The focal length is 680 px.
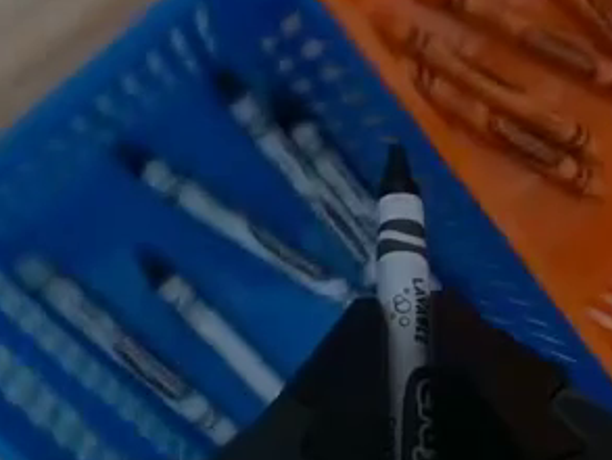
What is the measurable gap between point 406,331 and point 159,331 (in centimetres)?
12.2

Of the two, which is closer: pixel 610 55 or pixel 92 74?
pixel 92 74

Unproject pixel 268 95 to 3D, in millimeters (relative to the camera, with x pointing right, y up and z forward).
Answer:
(-10, 39, 195)

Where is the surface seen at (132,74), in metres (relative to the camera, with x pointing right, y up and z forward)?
(-0.036, 0.033, 0.144)

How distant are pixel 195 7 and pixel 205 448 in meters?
0.130

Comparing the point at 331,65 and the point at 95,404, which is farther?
the point at 95,404

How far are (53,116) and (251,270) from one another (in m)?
0.084

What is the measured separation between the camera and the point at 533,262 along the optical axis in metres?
0.155

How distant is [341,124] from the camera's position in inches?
7.16

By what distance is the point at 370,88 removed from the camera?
14.9cm

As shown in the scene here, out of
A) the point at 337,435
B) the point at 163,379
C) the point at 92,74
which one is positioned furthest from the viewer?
the point at 163,379

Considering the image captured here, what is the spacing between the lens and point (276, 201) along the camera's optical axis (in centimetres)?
20.2

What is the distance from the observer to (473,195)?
0.488ft

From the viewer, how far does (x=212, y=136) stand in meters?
0.195

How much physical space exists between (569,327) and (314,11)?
99 millimetres

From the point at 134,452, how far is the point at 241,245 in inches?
2.46

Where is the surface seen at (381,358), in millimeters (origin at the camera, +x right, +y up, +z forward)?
(9, -15, 80)

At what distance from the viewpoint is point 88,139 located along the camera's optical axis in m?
0.164

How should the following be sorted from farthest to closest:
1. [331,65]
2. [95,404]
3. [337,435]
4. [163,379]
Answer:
[163,379], [95,404], [331,65], [337,435]

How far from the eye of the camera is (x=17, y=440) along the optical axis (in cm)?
14.9

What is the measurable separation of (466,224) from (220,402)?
95 millimetres

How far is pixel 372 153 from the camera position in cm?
17.8
